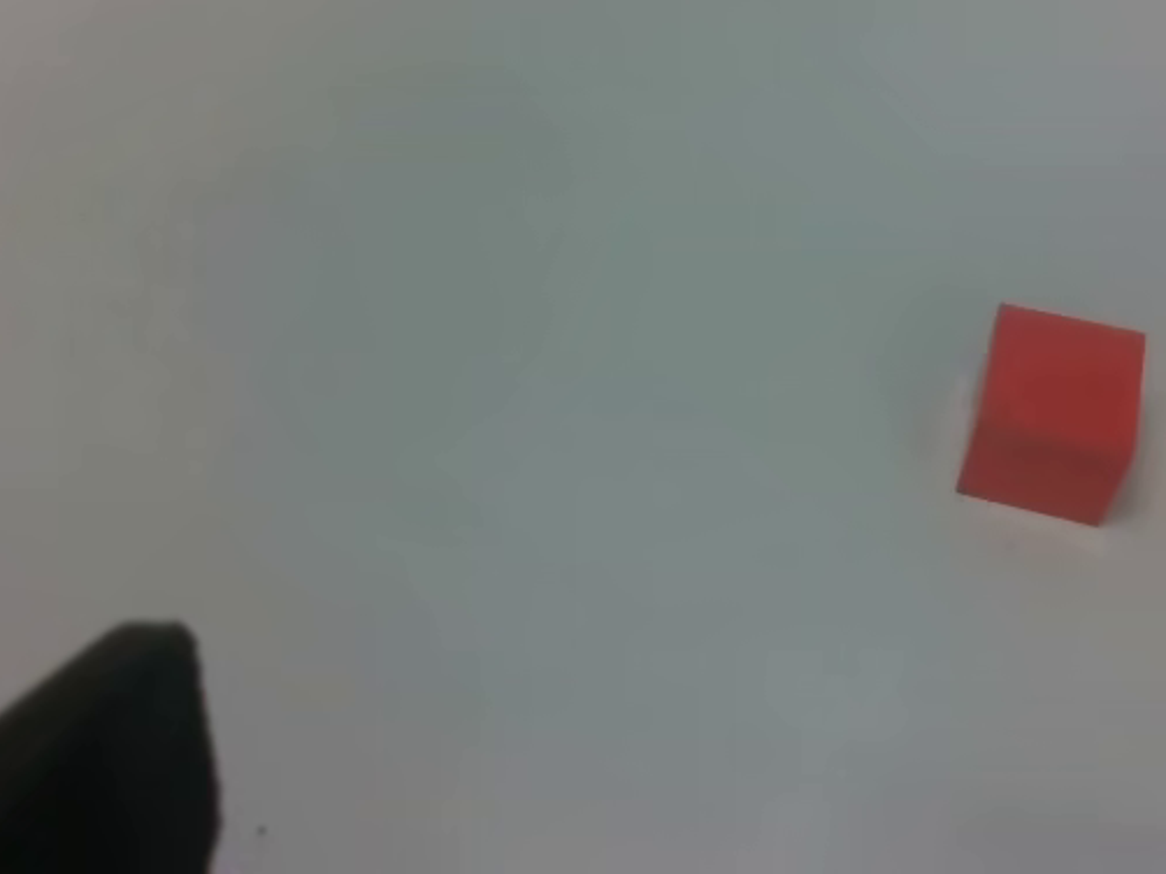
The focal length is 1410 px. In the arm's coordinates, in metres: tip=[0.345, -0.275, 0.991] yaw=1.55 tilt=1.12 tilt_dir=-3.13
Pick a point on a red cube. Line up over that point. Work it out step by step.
Red cube: pixel (1053, 442)
Where the gripper would land: below the picture
Gap right in the picture ≈ 0.098 m
Gap up in the picture ≈ 0.162 m
Picture right, in the arm's axes = (cos(yaw), sin(yaw)) = (cos(1.55), sin(1.55)) = (0.021, 1.000)
Picture up, in the arm's axes = (-sin(yaw), cos(yaw)) = (-1.000, 0.021)
Move = gap right × picture right + gap up × picture up = 0.098 × (0.021, 1.000) + 0.162 × (-1.000, 0.021) = (-0.160, 0.101) m
New position = tip + move = (0.345, -0.275) + (-0.160, 0.101) = (0.185, -0.174) m
Distance to move = √((-0.160)² + 0.101²) = 0.189 m
Lined up to begin with (within 0.02 m)? 0.189 ≥ 0.02, so no
